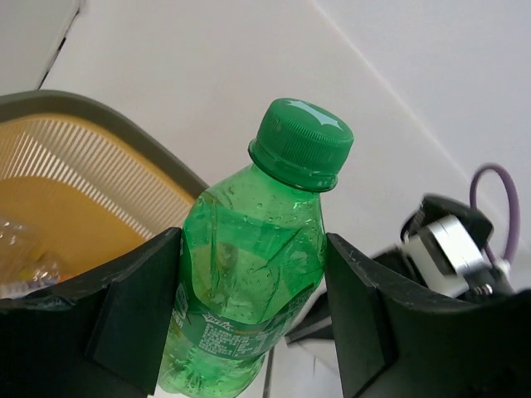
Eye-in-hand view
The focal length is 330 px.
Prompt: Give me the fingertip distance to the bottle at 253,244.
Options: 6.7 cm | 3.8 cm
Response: 3.8 cm

